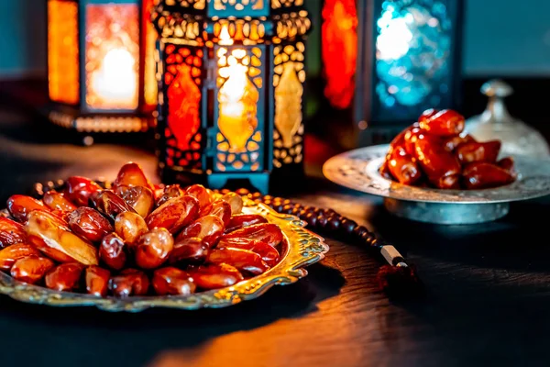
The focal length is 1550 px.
Question: the shiny brown date at pixel column 59, row 240 further than 40 cm from cam
Answer: Yes

Question: the lantern glass panel at pixel column 239, row 107 further than 300 cm from cam
Answer: No

Question: pixel column 137, row 109 further than 65 cm from cam
Answer: Yes

Question: pixel column 498, row 315 further than 37 cm from cam
Answer: Yes

Question: pixel column 39, row 229 further than 50 cm from cam
Answer: Yes

Question: pixel column 535, row 217 further than 200 cm from cam
Answer: No

Question: The shiny brown date at pixel column 59, row 240 and the lantern glass panel at pixel column 239, row 107: distance in centimetres?
Answer: 28.7

